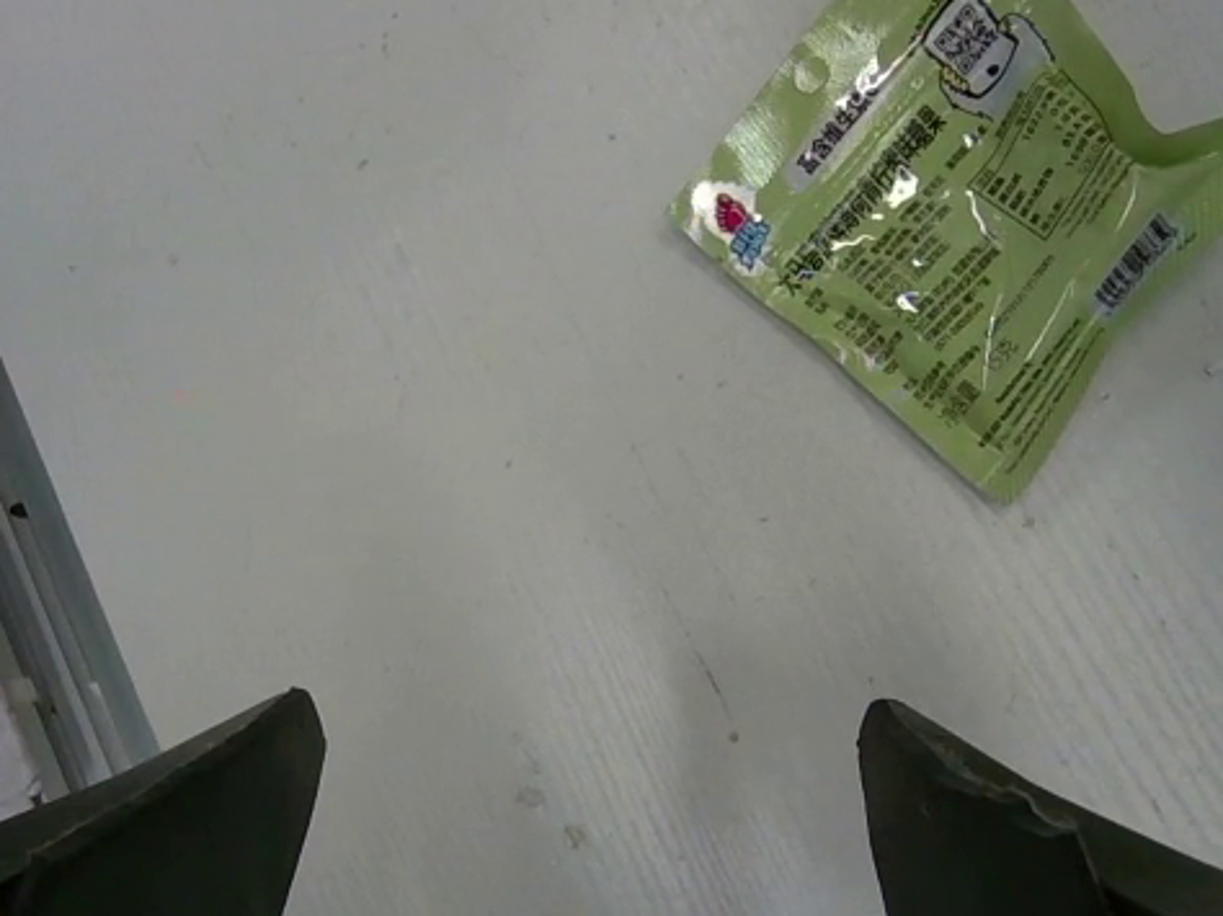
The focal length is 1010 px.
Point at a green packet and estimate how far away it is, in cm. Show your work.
Position in the image: (948, 189)
Edges: (804, 42), (1136, 307)
Apparent size = √((1136 - 804)² + (307 - 42)²) = 425 px
Actual size ≈ 9.6 cm
Distance from the camera = focal length × actual size / apparent size = 1010 × 9.6 / 425 = 22.8 cm
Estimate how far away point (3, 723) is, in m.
0.305
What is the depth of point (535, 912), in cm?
25.7
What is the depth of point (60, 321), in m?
0.306
